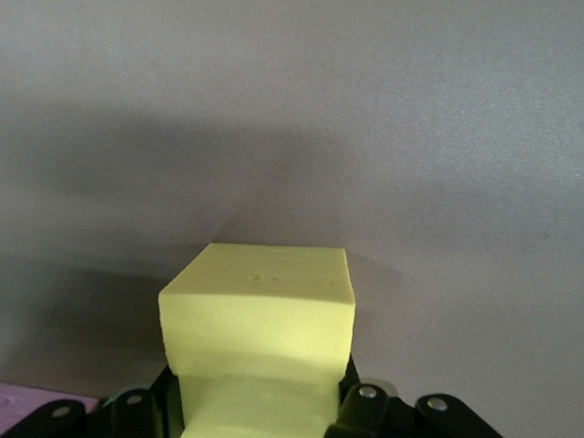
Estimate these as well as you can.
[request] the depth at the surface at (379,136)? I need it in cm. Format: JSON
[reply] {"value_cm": 16.1}
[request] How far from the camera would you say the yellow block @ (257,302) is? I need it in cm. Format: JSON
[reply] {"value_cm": 11.2}
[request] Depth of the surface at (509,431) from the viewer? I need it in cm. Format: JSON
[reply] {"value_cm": 18.5}
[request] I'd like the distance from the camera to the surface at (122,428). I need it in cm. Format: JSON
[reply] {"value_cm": 9.4}
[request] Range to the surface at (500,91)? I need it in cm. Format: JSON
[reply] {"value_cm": 15.4}
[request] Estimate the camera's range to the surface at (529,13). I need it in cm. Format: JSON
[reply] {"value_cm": 14.7}
